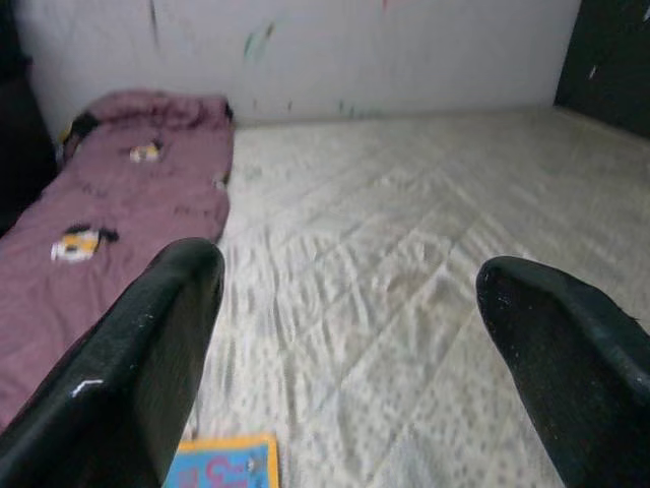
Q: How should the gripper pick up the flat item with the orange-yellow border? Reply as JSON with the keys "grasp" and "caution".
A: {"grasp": "pinch it by one edge", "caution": "lift gently so it does not bend or catch the cloth beneath"}
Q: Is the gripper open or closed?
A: It is open.
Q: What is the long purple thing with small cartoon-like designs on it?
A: It looks like a padded blanket or sleeping mat laid out flat.
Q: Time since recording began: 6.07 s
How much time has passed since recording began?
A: 6.07 seconds
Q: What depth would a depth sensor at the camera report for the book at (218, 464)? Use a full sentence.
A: The book at (218, 464) has a depth from the camera of 41.9 centimetres.
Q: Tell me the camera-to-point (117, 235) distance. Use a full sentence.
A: The camera is separated from point (117, 235) by 78.3 centimetres.
